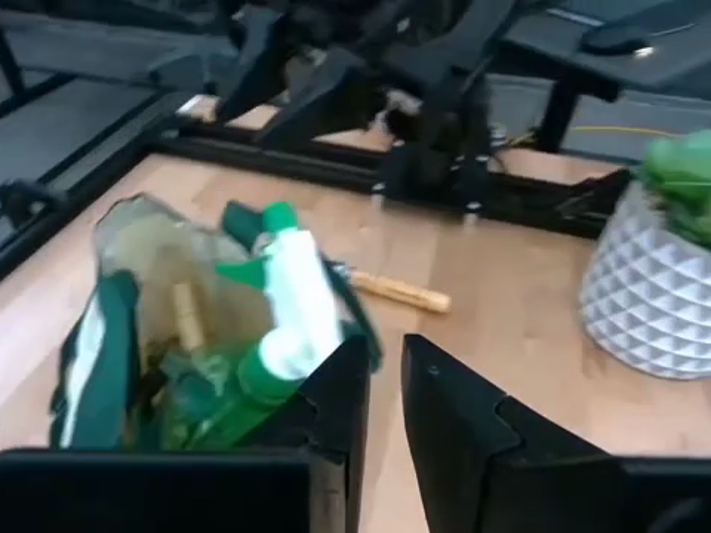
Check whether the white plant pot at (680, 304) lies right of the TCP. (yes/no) yes
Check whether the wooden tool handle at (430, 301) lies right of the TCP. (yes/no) yes
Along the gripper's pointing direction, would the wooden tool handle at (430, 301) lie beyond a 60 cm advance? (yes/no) no
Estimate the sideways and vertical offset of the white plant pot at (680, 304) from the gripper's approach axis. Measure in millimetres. right by 232; down by 82
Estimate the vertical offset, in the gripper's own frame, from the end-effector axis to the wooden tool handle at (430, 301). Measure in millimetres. down by 115
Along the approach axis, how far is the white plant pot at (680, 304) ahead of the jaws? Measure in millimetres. 213
